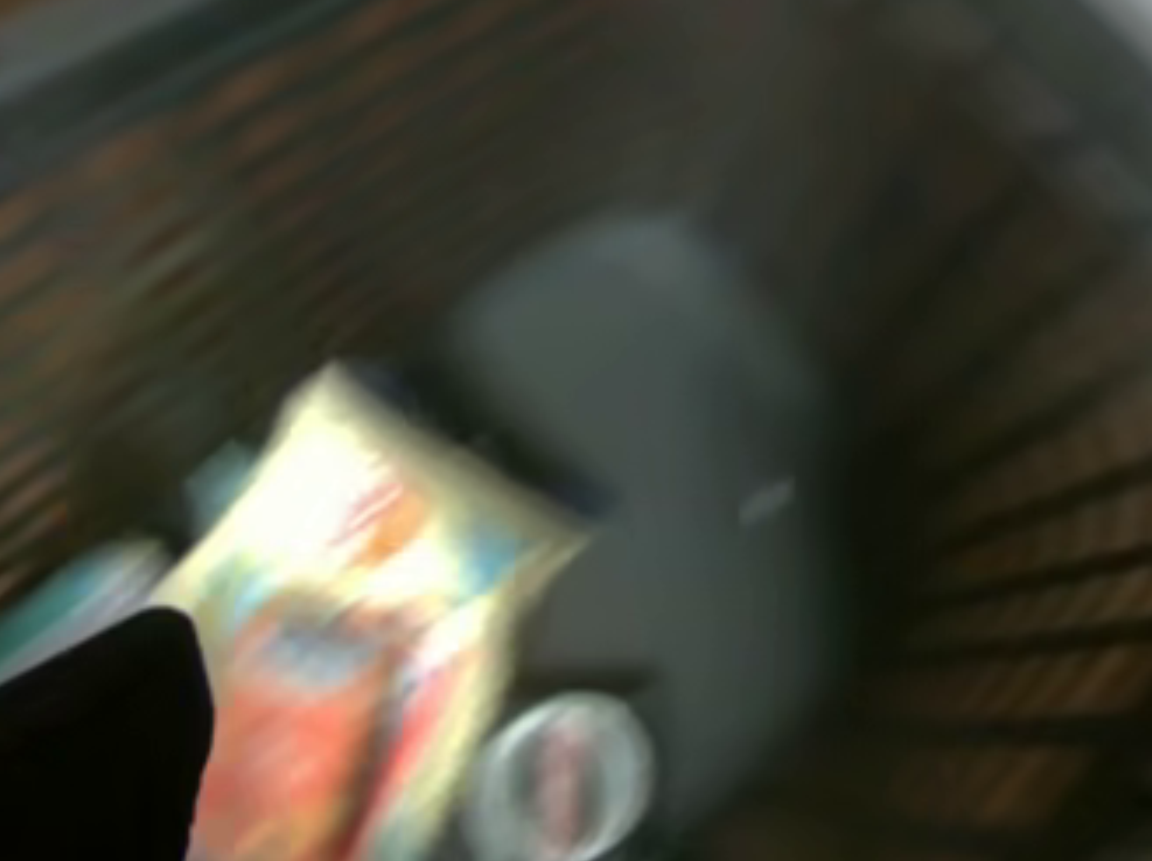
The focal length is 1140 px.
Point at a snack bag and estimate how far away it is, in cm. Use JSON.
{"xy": [369, 568], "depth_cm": 40.9}
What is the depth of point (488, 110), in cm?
40.3
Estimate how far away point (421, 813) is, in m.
0.392
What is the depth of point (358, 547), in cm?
41.0
